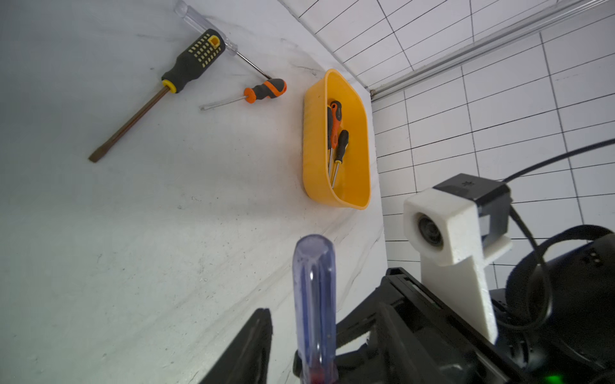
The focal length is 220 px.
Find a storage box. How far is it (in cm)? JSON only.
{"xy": [314, 156], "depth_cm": 36.2}
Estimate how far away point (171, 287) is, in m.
0.214
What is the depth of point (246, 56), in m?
0.327
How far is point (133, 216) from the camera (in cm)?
19.8
